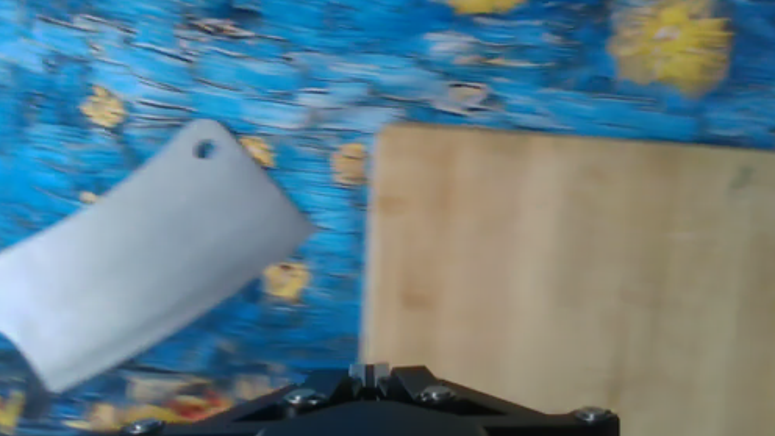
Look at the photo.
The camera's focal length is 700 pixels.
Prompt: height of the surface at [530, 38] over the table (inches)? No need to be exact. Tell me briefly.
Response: Its height is 0 in.

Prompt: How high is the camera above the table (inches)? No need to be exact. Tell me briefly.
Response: The camera is at 15 in.

